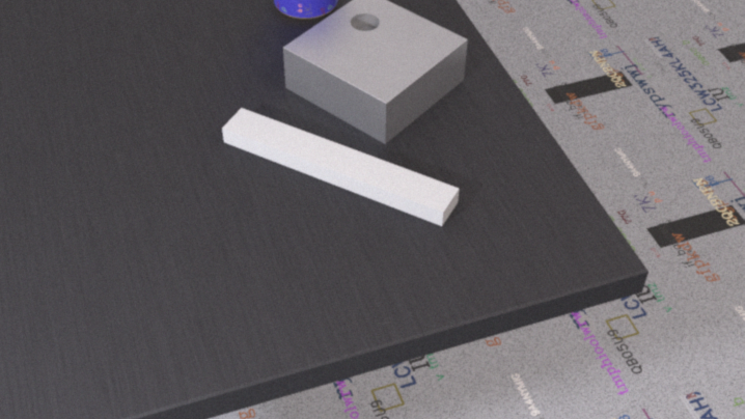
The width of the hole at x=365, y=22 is 2.8 centimetres.
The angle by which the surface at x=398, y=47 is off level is 0 deg.
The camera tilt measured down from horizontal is 46 deg.
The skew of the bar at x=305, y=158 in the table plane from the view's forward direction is 63 deg.
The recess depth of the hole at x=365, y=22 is 1.4 centimetres.
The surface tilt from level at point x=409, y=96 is 90 deg.
